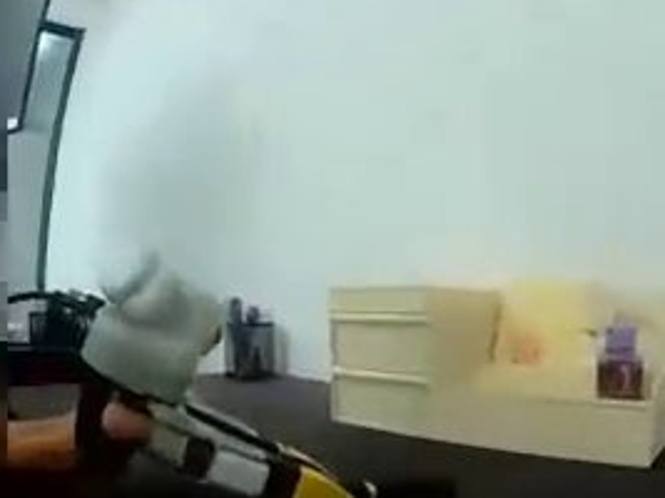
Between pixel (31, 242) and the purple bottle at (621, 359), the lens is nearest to the purple bottle at (621, 359).
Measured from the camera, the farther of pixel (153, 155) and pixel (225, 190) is pixel (153, 155).
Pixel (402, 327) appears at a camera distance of 51 cm.
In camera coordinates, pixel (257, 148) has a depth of 108 cm.
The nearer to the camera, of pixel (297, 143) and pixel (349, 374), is pixel (349, 374).
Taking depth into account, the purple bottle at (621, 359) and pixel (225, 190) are 93 cm apart.
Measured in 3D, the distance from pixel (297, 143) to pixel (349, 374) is 55 cm.
